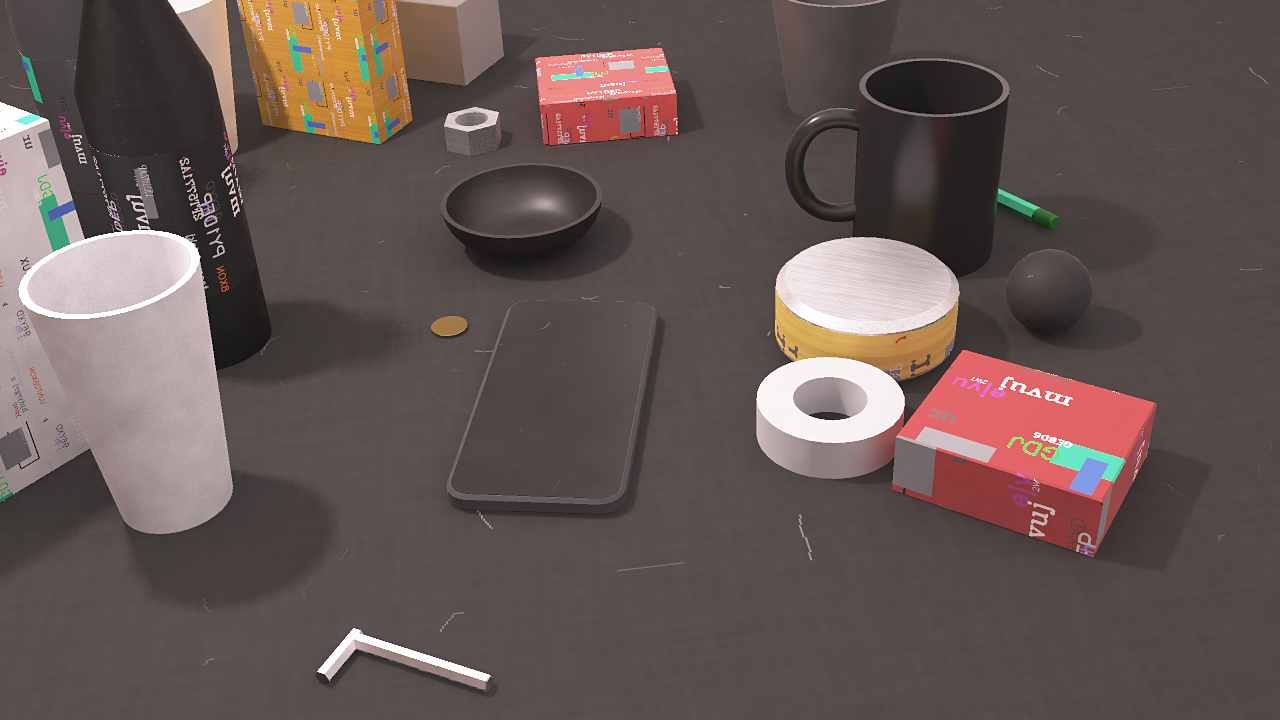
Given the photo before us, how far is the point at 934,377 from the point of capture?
2.111ft

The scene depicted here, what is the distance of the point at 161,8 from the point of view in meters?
0.598

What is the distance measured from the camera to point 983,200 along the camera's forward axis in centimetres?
69.8

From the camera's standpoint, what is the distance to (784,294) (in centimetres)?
64.7

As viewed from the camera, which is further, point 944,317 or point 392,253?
point 392,253

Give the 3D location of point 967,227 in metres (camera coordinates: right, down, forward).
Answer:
(0.165, -0.067, 0.701)

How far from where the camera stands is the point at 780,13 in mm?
853

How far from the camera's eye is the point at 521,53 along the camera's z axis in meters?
0.998

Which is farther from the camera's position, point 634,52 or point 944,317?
point 634,52

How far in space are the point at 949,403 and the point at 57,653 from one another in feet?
1.188

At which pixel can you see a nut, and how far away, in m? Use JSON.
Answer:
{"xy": [472, 131], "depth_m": 0.852}

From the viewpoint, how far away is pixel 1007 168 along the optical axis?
2.674ft

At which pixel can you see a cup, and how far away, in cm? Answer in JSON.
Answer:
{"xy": [138, 371], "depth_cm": 52.4}

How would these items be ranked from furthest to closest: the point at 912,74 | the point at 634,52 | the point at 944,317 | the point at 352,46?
1. the point at 634,52
2. the point at 352,46
3. the point at 912,74
4. the point at 944,317

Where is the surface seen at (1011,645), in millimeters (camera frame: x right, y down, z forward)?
(134, 103, 503)

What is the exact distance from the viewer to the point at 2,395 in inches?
22.89

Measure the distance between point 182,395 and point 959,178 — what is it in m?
0.377

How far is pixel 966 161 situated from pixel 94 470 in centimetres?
42.9

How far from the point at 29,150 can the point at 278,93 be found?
13.61 inches
